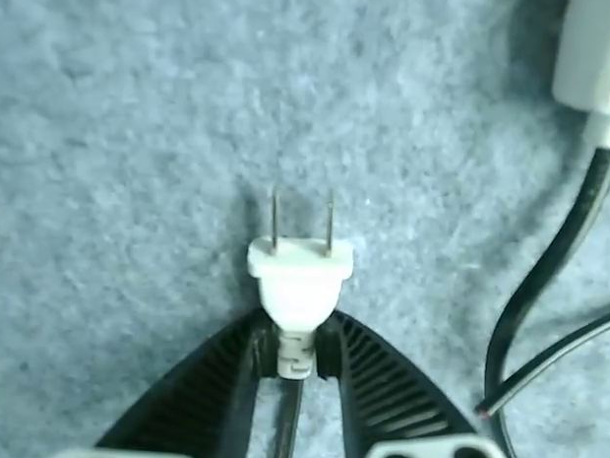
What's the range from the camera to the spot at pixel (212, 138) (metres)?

0.091 m

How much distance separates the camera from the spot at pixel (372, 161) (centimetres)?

9.3 cm

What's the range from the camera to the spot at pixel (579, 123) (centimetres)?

9.0 cm

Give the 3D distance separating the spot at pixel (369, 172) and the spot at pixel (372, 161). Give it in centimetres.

0.3 cm

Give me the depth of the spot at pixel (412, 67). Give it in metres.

0.085 m

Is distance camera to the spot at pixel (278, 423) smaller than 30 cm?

Yes

